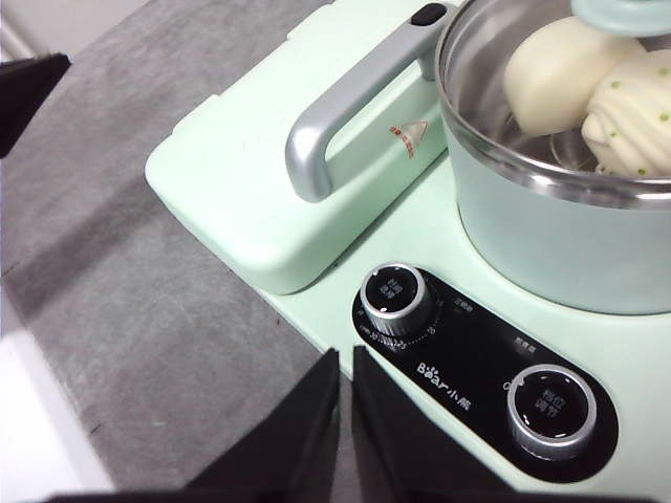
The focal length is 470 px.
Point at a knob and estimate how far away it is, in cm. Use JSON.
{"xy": [394, 296], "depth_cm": 23.2}
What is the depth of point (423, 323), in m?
0.236
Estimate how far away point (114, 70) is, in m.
0.633
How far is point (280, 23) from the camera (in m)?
0.575
